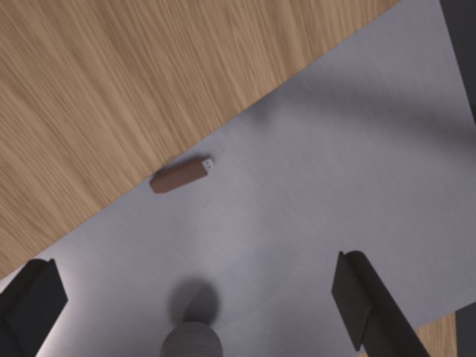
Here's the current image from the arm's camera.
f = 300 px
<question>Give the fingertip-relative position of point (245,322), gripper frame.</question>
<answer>right 27 millimeters / down 170 millimeters / forward 112 millimeters</answer>
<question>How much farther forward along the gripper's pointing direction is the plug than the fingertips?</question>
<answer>98 millimeters</answer>
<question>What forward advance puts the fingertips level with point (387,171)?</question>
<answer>113 millimeters</answer>
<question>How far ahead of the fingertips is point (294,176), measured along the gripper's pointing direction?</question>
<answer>110 millimeters</answer>
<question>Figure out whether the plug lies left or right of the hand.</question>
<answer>left</answer>
